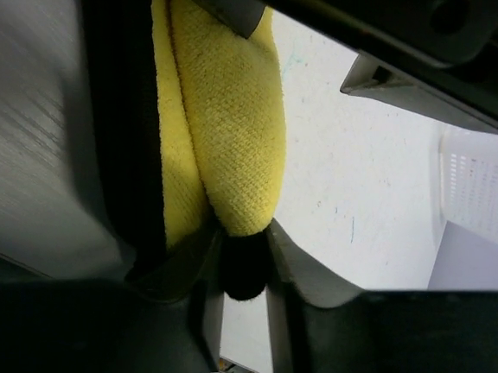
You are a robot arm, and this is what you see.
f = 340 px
What's the left-right separation from the fingertips to the yellow cloth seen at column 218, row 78? -> 0.8cm to the left.
Give me the range from the camera to the yellow cloth. -> Roughly 11.2cm.
